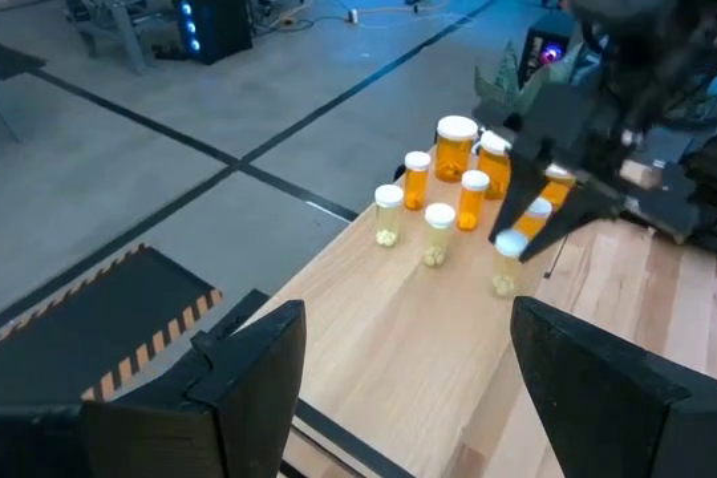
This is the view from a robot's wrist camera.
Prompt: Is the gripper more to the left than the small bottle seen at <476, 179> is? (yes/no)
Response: Yes.

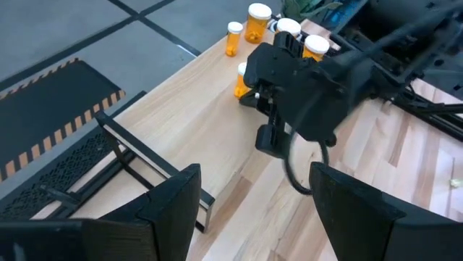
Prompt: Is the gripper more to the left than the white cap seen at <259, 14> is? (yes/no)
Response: Yes.

